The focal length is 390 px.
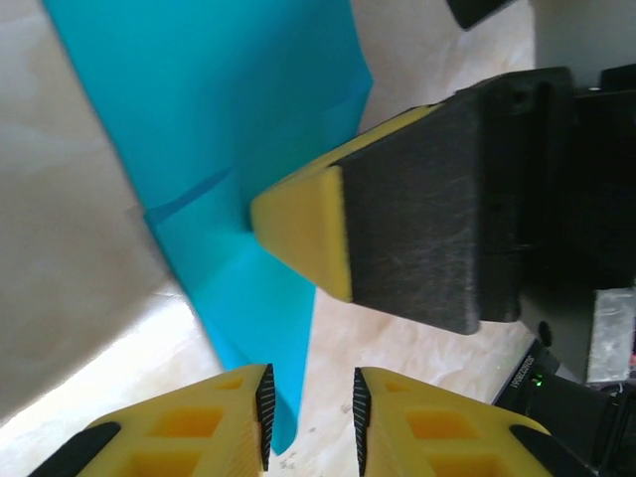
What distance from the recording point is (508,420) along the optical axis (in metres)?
0.065

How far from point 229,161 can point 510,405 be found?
334mm

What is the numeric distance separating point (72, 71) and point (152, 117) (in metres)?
0.020

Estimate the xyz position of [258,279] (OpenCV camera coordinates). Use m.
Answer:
(-0.018, 0.013, 0.134)

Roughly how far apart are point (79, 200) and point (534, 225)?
0.113m

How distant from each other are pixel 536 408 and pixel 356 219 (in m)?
0.329

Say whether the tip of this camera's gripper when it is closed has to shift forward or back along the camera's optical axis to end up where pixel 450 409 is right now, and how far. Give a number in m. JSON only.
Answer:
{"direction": "back", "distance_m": 0.023}

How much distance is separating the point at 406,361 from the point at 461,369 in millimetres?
77

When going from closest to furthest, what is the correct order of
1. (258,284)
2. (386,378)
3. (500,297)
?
1. (386,378)
2. (500,297)
3. (258,284)

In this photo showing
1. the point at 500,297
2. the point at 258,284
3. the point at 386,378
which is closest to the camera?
the point at 386,378

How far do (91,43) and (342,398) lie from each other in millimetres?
161

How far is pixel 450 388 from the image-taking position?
0.260m

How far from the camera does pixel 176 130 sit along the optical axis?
106mm

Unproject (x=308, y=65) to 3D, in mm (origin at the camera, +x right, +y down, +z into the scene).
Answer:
(-1, -60, 133)

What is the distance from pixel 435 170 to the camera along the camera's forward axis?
0.089 metres

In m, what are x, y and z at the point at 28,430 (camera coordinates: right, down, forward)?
(-0.068, 0.046, 0.093)

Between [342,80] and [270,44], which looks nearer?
[270,44]

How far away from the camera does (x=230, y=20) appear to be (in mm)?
111

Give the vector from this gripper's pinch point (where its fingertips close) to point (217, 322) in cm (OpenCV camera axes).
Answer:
(-3.1, -0.9, 3.1)

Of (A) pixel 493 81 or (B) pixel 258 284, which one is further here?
(B) pixel 258 284

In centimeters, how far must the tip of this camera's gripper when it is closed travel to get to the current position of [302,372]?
6.5

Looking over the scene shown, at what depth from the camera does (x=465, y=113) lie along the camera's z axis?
0.279 feet

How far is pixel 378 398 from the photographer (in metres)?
0.073

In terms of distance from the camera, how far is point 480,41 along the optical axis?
0.693ft

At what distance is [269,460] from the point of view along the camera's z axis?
153 millimetres

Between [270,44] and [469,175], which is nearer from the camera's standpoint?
[469,175]

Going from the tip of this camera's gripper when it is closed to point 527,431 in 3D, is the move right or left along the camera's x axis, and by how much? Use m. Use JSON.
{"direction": "right", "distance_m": 0.034}
